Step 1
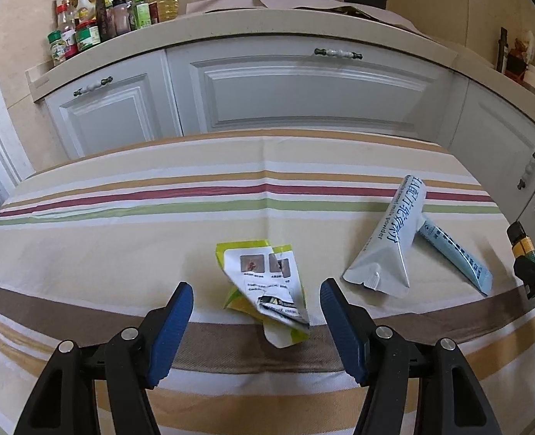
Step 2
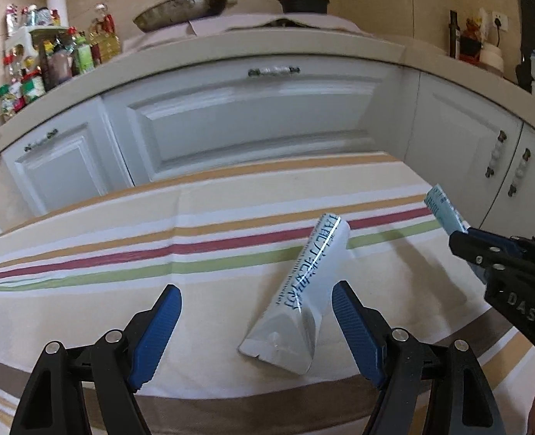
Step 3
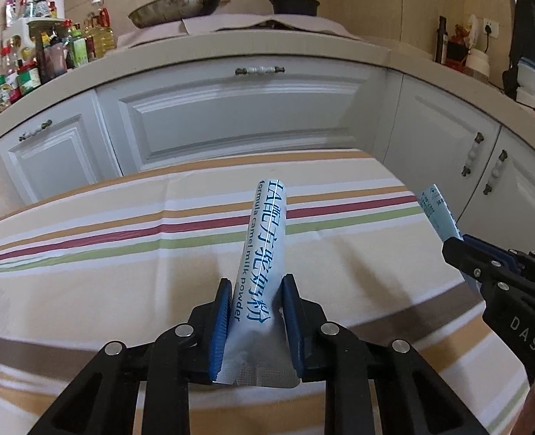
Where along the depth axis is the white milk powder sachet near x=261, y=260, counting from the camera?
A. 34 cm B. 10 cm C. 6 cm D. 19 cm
B.
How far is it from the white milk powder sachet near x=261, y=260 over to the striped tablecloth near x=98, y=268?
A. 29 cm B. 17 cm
B.
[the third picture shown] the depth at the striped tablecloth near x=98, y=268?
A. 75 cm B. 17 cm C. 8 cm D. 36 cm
B.
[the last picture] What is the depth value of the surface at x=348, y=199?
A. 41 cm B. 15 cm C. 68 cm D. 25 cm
D.
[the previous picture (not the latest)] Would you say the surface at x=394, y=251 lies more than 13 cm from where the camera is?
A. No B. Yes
B.
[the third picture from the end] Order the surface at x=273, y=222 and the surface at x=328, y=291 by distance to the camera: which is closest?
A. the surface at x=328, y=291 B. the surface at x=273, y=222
A.
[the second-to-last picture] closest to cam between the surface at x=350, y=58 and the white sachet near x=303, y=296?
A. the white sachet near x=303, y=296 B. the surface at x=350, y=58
A.
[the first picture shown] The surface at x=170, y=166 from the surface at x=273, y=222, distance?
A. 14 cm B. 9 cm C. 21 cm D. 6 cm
A.
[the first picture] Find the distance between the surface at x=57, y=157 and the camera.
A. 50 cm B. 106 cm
A.
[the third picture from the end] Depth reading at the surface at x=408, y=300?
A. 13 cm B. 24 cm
A.
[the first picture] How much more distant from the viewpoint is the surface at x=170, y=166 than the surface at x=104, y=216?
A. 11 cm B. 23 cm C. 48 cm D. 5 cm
D.
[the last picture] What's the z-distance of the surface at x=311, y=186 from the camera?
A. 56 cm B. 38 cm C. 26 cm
C.
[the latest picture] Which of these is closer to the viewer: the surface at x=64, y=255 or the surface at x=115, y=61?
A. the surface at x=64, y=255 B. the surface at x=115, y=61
A.
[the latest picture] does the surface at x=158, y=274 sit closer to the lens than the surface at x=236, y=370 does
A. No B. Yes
A.
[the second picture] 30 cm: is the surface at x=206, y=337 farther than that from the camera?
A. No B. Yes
A.
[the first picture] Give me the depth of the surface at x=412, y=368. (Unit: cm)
6 cm.
